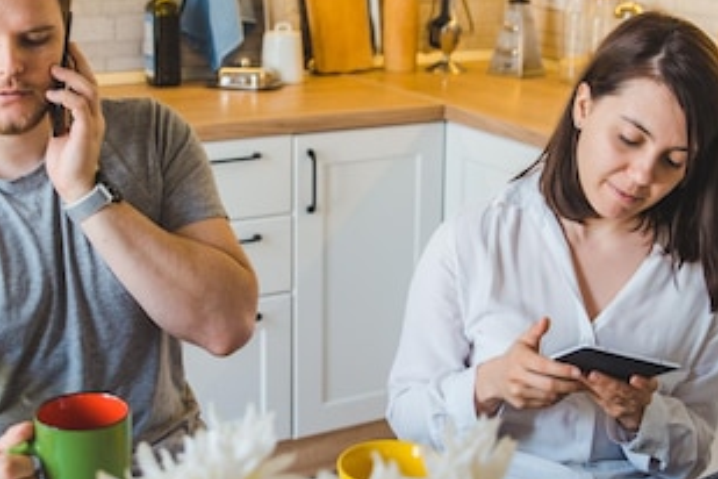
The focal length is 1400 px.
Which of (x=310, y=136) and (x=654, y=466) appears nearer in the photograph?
(x=654, y=466)

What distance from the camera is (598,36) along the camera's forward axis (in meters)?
3.76

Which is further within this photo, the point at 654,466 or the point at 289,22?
the point at 289,22

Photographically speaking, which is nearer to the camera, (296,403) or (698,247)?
(698,247)

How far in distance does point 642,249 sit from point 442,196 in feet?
5.01

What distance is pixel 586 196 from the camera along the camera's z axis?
1.94 meters

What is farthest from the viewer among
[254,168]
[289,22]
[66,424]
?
[289,22]

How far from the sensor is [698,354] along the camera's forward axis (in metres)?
1.92

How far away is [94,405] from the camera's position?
130 cm

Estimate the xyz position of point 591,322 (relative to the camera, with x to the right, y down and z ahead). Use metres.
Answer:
(0.32, 0.11, 1.92)

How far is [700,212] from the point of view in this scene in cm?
193

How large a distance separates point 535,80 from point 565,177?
74.7 inches

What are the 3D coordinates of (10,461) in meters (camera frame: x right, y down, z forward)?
(-0.32, 0.20, 1.30)

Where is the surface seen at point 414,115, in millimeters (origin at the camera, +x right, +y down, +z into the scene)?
(134, -299, 3360)

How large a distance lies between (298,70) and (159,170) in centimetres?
170

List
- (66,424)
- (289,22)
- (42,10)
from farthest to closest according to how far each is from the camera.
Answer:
(289,22) → (42,10) → (66,424)

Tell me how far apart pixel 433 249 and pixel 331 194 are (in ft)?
4.44

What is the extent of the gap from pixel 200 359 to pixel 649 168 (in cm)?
162

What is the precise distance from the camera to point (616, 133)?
187 centimetres

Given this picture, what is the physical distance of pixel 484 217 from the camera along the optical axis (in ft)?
6.48

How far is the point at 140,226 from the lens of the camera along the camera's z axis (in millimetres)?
1809

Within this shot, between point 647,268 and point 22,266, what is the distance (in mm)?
840

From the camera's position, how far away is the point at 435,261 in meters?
1.95
